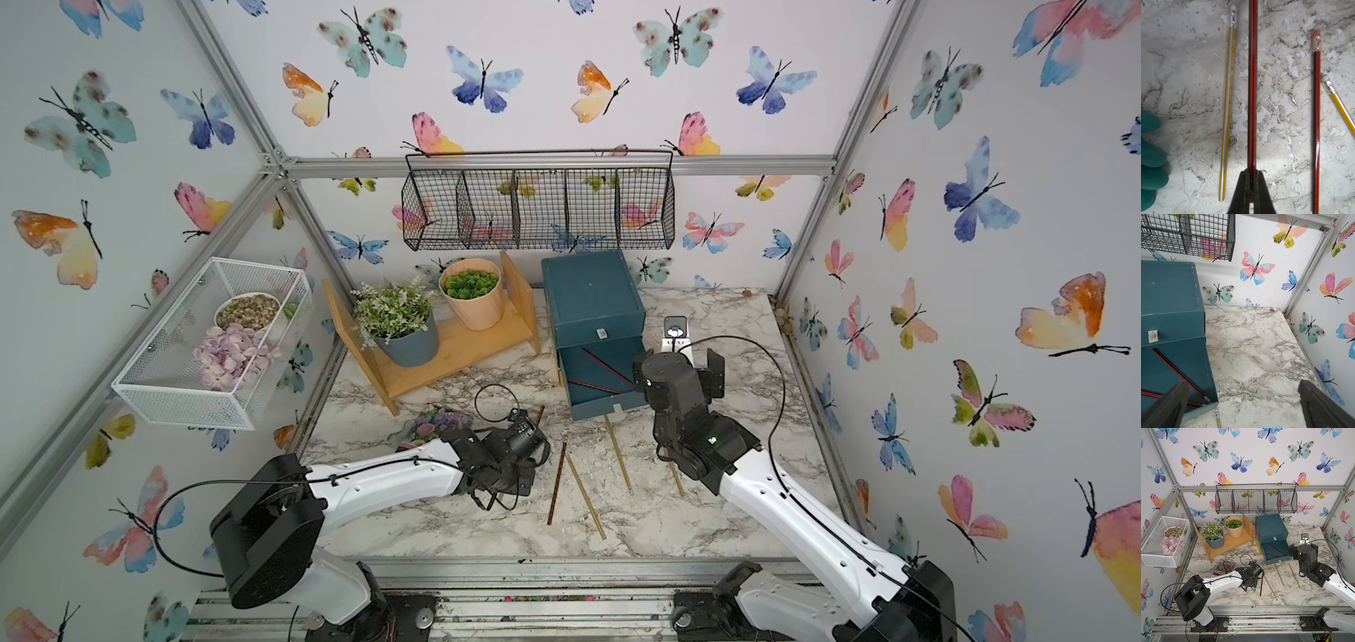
Is the open drawer at <1146, 371> right of the gripper or left of it? left
how far in front of the tool tip is the open drawer at <1146, 371>, along the approach
I need it in inches. roughly 5.1 inches
